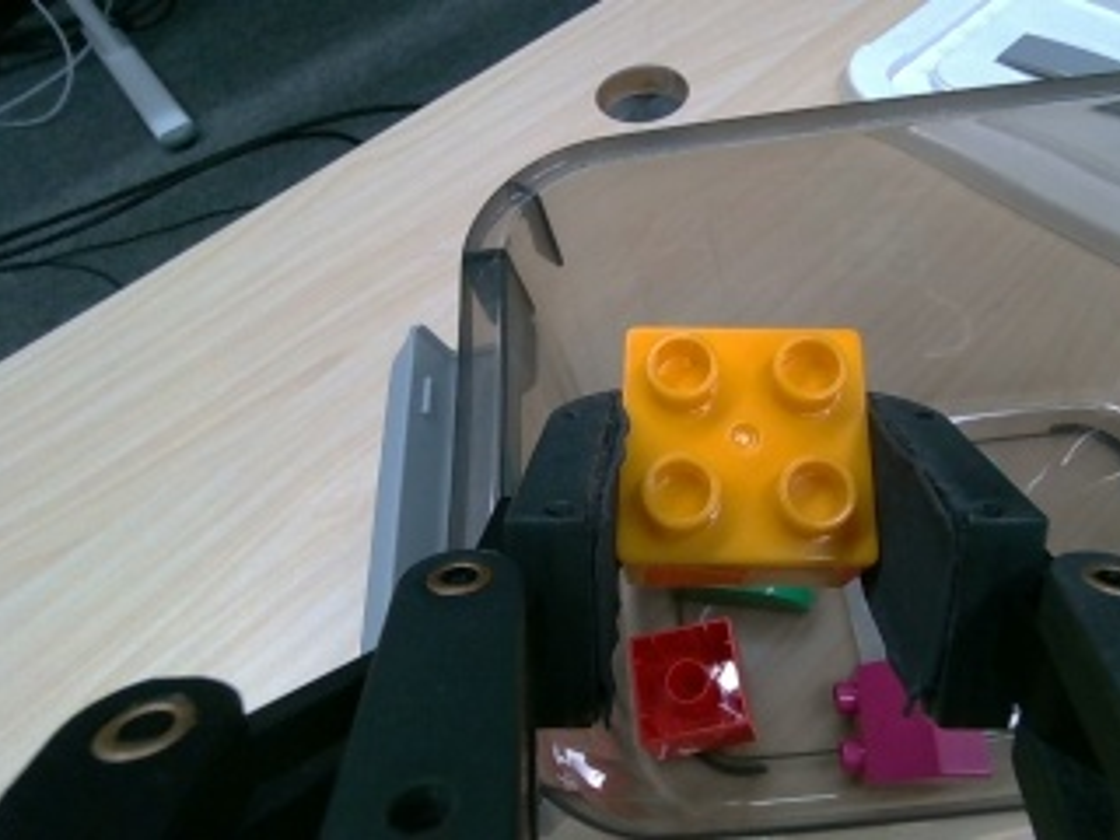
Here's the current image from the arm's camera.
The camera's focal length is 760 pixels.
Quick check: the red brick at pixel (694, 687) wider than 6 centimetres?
no
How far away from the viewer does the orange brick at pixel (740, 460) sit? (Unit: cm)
10.0 centimetres
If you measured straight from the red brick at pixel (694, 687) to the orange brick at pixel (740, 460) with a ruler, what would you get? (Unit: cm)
14.1 centimetres
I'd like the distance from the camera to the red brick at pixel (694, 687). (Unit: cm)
22.1 centimetres
